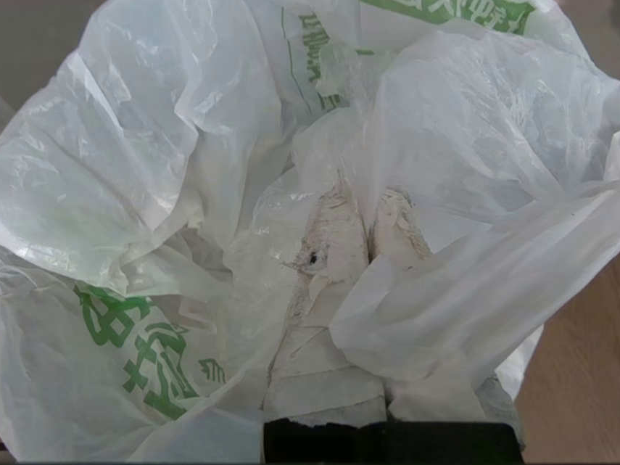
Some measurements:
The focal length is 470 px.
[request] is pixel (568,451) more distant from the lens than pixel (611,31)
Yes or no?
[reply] no
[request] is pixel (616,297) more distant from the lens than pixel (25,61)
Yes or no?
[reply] yes
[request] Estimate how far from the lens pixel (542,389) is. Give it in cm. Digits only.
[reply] 69.4
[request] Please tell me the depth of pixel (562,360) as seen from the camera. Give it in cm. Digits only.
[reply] 71.1
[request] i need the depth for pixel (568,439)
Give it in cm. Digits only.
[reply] 66.1
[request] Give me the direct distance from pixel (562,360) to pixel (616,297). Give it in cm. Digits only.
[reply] 14.9
